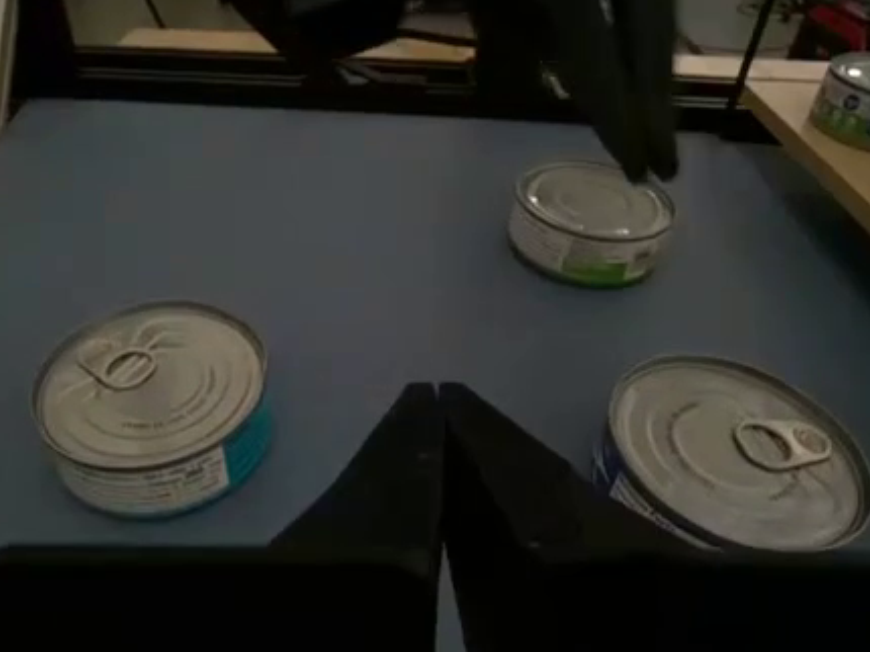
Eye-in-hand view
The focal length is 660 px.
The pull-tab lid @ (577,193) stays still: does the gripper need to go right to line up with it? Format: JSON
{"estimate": true}
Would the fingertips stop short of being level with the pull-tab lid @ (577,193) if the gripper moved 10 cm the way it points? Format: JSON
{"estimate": true}
